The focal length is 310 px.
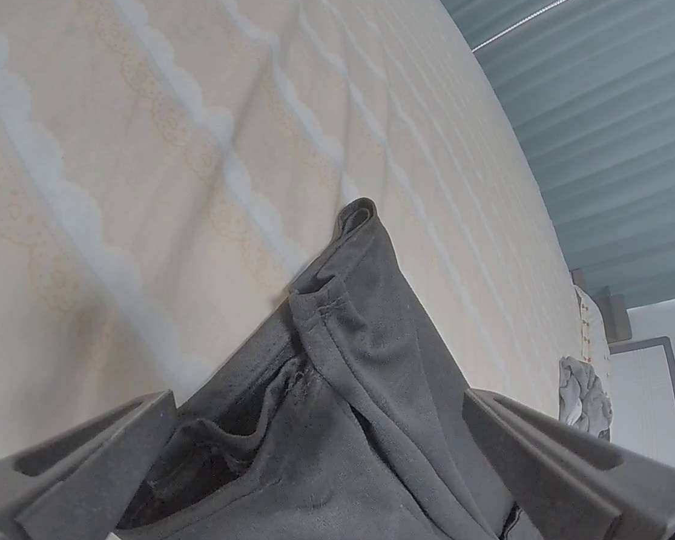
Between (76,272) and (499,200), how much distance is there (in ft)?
1.911

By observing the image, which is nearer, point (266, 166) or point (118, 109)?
point (118, 109)

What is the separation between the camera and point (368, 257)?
0.645 ft

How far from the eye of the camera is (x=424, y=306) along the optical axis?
0.824ft

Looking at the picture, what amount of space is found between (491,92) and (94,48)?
112.8 centimetres

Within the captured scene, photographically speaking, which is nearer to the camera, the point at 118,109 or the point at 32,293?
the point at 32,293

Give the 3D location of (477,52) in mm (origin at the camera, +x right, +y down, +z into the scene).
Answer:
(692, -1025, 1241)

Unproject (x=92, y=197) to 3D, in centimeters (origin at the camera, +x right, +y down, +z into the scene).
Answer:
(-9.2, -2.6, 9.6)

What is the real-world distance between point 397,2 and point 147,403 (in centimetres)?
65.8

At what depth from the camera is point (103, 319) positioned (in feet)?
0.308

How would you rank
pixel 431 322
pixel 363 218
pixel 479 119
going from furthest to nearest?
pixel 479 119, pixel 431 322, pixel 363 218

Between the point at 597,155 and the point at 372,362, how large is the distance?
5.826 ft

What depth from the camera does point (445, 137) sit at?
38.4 cm

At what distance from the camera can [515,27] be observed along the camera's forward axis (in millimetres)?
1095

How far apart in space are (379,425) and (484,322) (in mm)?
227

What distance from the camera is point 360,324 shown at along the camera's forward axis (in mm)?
175

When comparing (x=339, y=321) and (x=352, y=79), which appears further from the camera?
(x=352, y=79)

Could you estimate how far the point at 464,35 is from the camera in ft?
4.001

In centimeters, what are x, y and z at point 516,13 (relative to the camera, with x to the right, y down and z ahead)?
(84.4, -114.7, 105.3)

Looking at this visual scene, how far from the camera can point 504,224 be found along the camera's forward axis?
19.54 inches

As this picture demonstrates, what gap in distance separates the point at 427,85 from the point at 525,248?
0.392 metres

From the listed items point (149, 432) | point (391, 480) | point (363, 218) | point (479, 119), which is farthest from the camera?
point (479, 119)

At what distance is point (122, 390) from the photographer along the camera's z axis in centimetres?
9.4
